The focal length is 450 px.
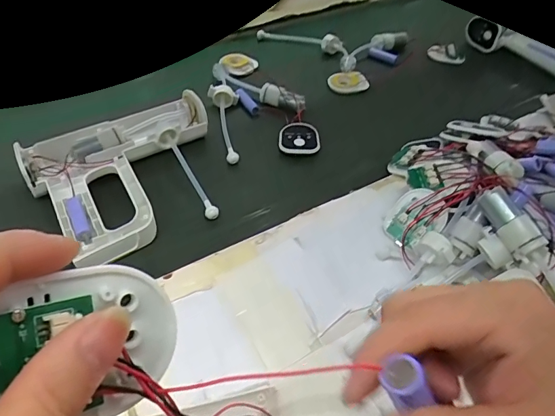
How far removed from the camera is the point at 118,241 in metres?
0.423

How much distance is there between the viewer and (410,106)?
0.672m

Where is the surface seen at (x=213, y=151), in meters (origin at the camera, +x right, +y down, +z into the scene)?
(-0.079, -0.070, 0.551)

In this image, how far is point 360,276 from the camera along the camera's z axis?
1.321 ft

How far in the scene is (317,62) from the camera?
737 mm

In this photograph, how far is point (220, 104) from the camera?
0.599 metres

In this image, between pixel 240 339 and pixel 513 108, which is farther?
pixel 513 108

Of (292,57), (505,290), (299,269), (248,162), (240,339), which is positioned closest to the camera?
(505,290)

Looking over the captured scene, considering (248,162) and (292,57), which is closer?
(248,162)

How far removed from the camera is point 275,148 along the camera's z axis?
55.1 cm

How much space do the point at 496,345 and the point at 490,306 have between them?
0.013 m

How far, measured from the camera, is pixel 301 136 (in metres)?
0.558

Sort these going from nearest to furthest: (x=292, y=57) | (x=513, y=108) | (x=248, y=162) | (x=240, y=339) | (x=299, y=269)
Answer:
(x=240, y=339), (x=299, y=269), (x=248, y=162), (x=513, y=108), (x=292, y=57)

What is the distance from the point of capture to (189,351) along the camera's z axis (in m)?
0.354

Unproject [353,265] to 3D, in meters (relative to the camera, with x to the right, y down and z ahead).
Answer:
(0.070, 0.053, 0.411)

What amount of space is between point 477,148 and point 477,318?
33.3 centimetres

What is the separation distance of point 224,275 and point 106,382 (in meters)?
0.258

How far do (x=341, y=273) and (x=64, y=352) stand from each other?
1.024 ft

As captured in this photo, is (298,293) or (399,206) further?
(399,206)

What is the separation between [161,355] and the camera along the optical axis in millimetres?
153

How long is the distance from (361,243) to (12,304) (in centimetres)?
33.6

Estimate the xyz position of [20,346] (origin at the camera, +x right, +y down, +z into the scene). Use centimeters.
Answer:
(-7.1, 3.8, 12.4)

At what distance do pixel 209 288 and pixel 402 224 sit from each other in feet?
0.621
